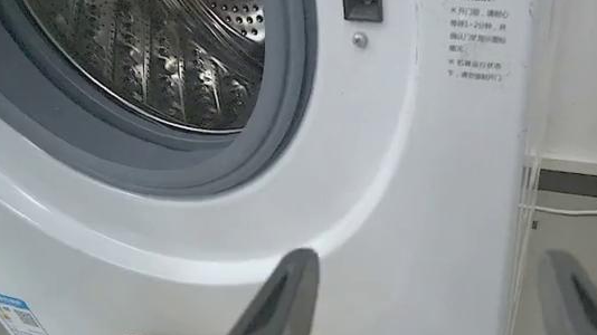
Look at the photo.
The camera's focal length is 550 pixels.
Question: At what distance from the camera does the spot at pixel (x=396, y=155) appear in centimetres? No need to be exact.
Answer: 34 centimetres

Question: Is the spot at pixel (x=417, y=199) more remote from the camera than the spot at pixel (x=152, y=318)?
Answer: nope

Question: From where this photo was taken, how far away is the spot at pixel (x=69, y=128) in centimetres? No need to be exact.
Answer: 53 centimetres

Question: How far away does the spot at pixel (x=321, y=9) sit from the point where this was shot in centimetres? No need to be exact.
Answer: 33 centimetres

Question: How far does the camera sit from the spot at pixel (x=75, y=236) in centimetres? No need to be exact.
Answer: 56 centimetres

